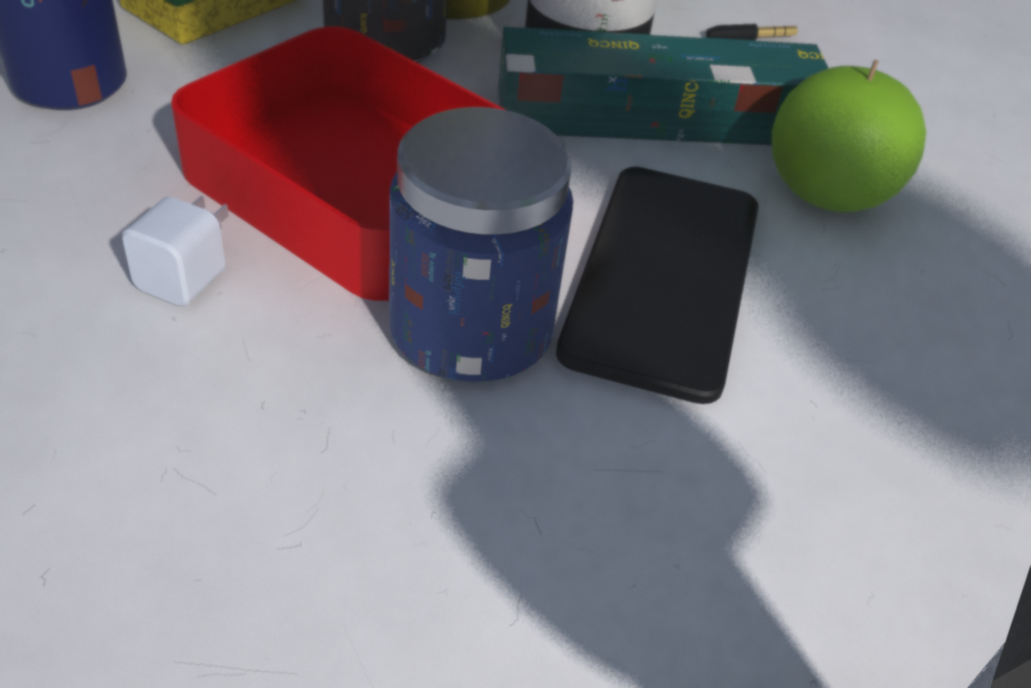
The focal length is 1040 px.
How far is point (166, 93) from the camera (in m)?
0.58
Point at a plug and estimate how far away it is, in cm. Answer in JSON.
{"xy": [748, 31], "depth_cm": 67.2}
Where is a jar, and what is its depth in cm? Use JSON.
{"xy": [478, 242], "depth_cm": 38.6}
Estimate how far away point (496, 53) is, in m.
0.64
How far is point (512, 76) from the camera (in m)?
0.55
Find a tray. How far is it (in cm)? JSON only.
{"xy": [317, 139], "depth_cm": 55.4}
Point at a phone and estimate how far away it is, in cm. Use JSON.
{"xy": [662, 286], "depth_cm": 48.6}
